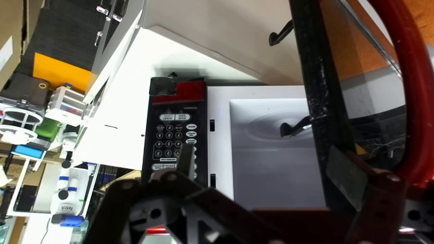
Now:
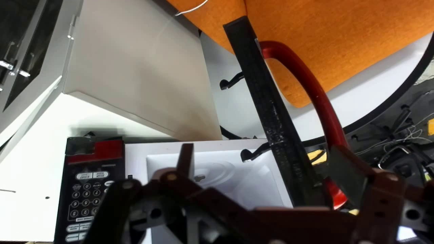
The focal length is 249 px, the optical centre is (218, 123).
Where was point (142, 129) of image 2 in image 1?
[226, 70]
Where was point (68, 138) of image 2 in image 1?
[152, 78]
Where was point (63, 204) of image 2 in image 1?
[148, 144]
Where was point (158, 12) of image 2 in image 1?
out of view
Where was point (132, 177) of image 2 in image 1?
[214, 122]
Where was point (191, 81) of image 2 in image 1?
[282, 15]
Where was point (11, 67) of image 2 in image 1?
[106, 13]
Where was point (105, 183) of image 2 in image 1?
[187, 126]
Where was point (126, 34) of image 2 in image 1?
out of view
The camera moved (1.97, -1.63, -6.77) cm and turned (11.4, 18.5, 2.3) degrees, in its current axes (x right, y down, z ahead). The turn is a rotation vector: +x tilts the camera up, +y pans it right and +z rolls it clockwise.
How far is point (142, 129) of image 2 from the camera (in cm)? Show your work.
Match in image 1: (226, 70)
Lens distortion: small
With the camera's turn undone = (226, 70) rotated by (-11.4, -18.5, -2.3) degrees = (143, 121)
Disparity in y = 121 - 129 = -8 px, too small to triangulate
Estimated depth: about 51.7 cm
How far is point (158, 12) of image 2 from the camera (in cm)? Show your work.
Match in image 1: out of view, so can't triangulate
Estimated depth: about 88.1 cm
